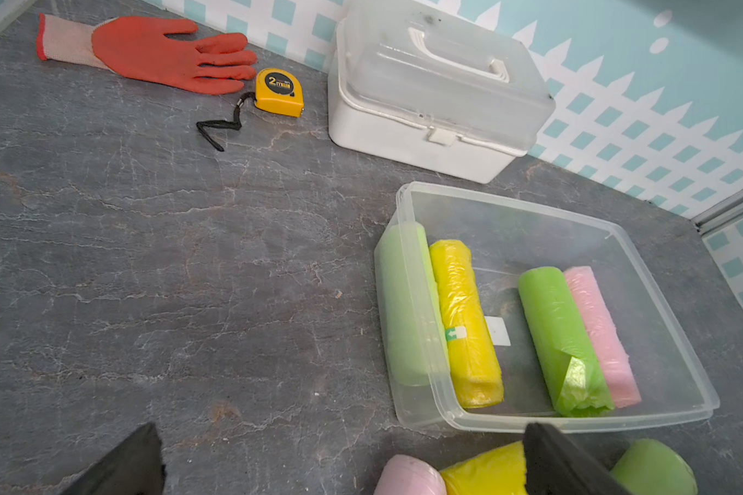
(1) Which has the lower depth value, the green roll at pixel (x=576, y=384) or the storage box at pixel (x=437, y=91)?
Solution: The green roll.
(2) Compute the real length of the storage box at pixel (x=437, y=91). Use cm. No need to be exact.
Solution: 26 centimetres.
